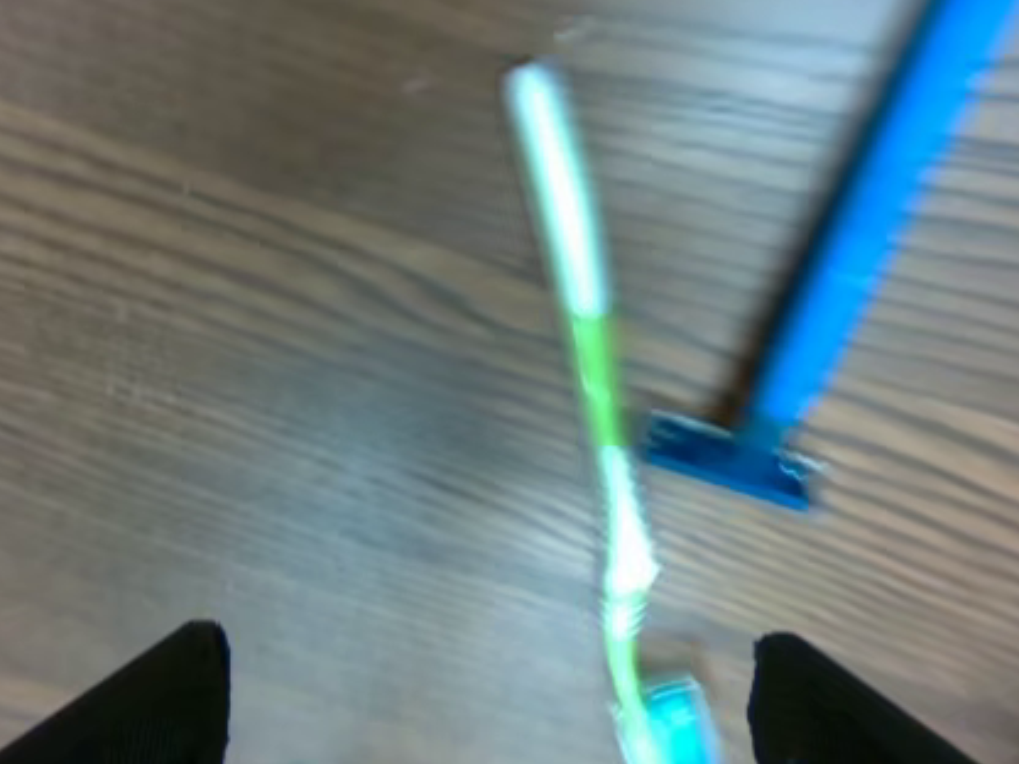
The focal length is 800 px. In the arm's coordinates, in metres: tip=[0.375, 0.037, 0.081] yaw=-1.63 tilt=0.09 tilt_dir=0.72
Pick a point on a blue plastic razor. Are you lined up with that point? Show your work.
Blue plastic razor: pixel (743, 459)
Spot straight below the gripper: (522, 375)
Gap right in the image ≈ 0.050 m
Gap up in the image ≈ -0.018 m
Image right, in the arm's axes = (cos(yaw), sin(yaw)) = (cos(-1.63), sin(-1.63)) = (-0.059, -0.998)
Image up, in the arm's axes = (-sin(yaw), cos(yaw)) = (0.998, -0.059)
Move = gap right × image right + gap up × image up = 0.050 × (-0.059, -0.998) + (-0.018) × (0.998, -0.059) = (-0.021, -0.049) m
Target = tip + move = (0.375, 0.037) + (-0.021, -0.049) = (0.354, -0.012) m
Distance to move = √((-0.021)² + (-0.049)²) = 0.053 m
Lined up (within 0.02 m)? 0.053 ≥ 0.02, so no
